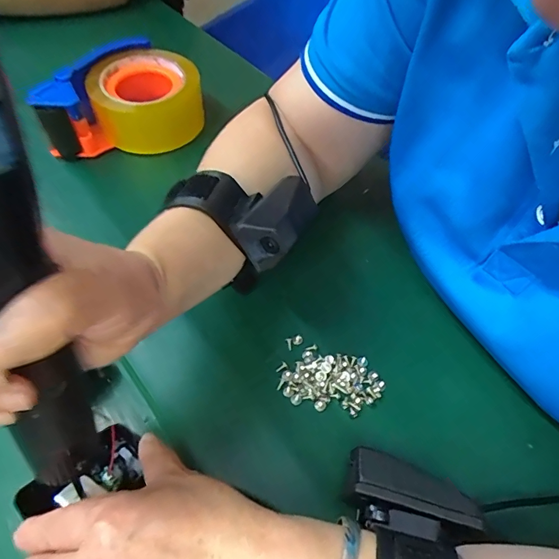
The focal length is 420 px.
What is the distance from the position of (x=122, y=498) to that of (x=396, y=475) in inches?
5.44

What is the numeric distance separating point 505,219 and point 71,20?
601 mm

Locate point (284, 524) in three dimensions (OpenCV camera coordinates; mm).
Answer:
(2, 112, 191)

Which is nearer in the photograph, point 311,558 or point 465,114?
point 311,558

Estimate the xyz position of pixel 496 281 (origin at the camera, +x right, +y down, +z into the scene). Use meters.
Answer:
(0.137, 0.002, 0.265)

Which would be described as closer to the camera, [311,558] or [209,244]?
[311,558]

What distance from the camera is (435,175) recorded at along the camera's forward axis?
265mm

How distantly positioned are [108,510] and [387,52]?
0.279 metres

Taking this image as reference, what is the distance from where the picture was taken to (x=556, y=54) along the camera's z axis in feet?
0.556

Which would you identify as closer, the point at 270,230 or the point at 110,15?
the point at 270,230

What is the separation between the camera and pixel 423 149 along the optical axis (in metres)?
0.263

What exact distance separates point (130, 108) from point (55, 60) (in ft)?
0.961

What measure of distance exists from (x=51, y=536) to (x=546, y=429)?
0.970ft

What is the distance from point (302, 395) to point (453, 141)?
0.186 meters

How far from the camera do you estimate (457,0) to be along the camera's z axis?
0.674 feet

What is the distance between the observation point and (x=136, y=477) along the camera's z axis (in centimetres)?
26.4

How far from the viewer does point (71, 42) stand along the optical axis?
1.861 ft

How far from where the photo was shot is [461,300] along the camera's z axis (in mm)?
299

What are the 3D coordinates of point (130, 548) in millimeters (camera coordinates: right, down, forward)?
(-63, 114, 178)

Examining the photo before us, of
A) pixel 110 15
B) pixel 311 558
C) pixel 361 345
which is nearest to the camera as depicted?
pixel 311 558

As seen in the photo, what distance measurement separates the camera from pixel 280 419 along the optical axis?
0.280 m

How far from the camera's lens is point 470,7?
20.5 cm

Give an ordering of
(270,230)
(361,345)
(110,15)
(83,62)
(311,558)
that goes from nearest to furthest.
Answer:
1. (311,558)
2. (270,230)
3. (361,345)
4. (83,62)
5. (110,15)
